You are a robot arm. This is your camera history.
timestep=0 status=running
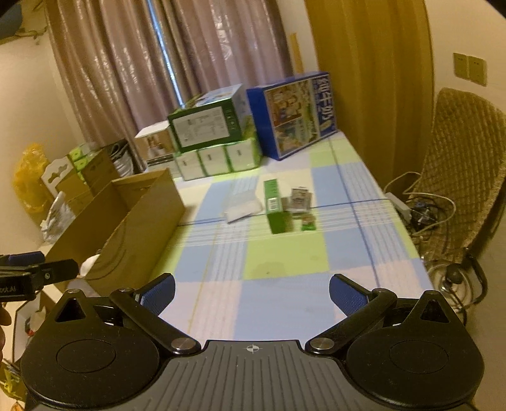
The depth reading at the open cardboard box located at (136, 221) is 42.8 cm.
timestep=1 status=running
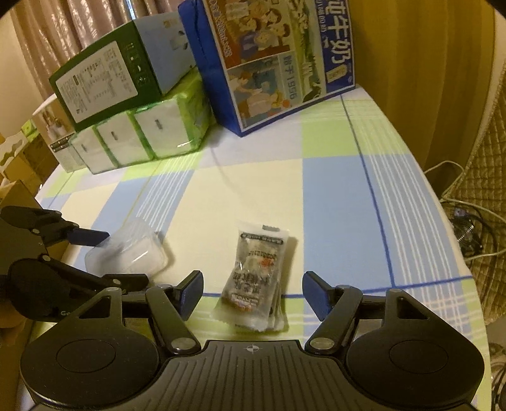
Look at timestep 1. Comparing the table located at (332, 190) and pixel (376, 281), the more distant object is the table located at (332, 190).
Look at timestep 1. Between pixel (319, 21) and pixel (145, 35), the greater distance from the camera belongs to pixel (319, 21).
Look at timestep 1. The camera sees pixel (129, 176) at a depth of 35.5 cm.
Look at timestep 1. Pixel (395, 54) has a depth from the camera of 36.1 cm.
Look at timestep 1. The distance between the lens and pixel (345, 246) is 20.0 cm.
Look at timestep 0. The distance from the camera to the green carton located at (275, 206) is 45.6 cm.
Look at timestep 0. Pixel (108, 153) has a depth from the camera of 144.7 cm.
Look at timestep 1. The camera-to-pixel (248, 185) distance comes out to 27.5 cm.
